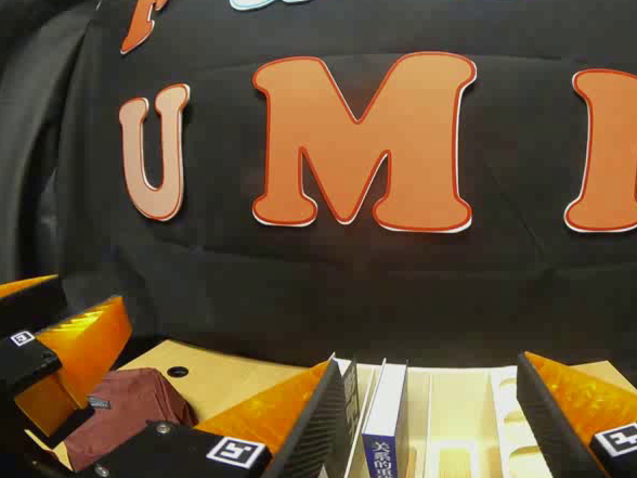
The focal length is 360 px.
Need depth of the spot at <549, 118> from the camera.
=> 41.2 centimeters.
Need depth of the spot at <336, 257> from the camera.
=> 58.2 centimeters.
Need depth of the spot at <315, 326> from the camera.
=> 66.4 centimeters.
